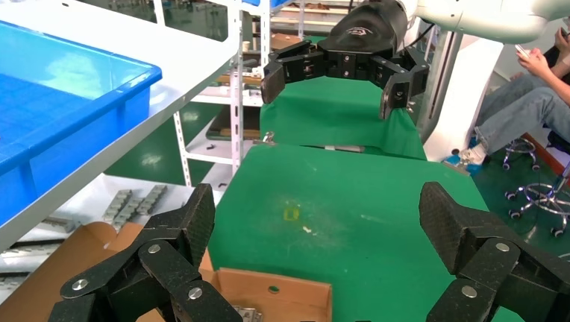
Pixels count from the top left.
How much farther from the camera is the surface at (151, 124) than the surface at (130, 317)? (Unit: cm) Reply in plain English. Close to 31.8 centimeters.
How far off is the surface at (312, 273) from whoever took this picture? (Unit: cm) Reply in plain English. The camera is 54.6 centimeters from the surface at (312, 273).
Is the surface at (351, 147) less than 100 centimeters away from where the picture was taken? No
depth of the surface at (526, 263)
(Unit: cm) Reply in plain English. Maybe 10.1 centimeters.
I want to know how far the surface at (455, 11) is from the camera. (Unit: cm) Reply in plain English. 50.5 centimeters or so.
